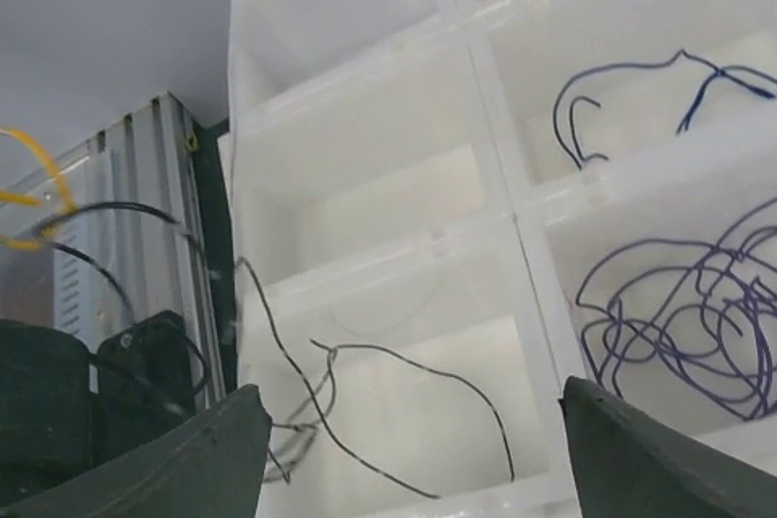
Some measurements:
Input: In the direction the gripper is pointing, how far off is the white divided tray at (403, 60)?
Output: 9.5 inches
Input: Where does the white divided tray at (403, 60) sit laterally compared with the fingertips?
Output: left 0.3 inches
